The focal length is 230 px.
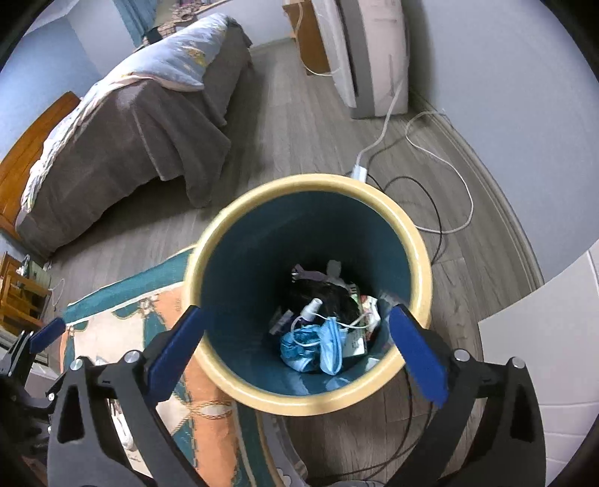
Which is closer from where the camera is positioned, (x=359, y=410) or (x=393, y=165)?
(x=359, y=410)

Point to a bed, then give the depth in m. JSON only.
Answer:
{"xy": [124, 124], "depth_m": 0.461}

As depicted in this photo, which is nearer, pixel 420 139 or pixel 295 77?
pixel 420 139

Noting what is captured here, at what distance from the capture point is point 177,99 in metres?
0.513

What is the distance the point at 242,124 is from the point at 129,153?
1.837 feet

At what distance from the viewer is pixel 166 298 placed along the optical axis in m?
0.270

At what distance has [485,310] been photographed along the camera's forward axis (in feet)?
1.147

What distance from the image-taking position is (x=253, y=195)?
28.3 centimetres

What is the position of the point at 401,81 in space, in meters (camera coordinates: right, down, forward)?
(0.367, -0.575, 0.596)

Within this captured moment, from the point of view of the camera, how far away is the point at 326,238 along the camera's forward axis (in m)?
0.345

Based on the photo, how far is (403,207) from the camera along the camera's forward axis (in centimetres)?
52.5

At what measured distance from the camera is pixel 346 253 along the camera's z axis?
0.366 meters

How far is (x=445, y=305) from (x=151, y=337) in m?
0.520

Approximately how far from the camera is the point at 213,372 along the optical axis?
18.4 cm

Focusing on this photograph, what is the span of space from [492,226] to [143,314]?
0.747 meters

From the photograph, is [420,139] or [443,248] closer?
[443,248]

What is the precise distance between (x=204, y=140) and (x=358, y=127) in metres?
0.531

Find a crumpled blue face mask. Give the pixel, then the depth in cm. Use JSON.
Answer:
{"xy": [330, 348], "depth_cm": 30.9}

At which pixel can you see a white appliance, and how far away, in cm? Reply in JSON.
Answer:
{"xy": [369, 56], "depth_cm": 53.1}

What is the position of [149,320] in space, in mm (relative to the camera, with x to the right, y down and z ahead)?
(-207, 105, 264)
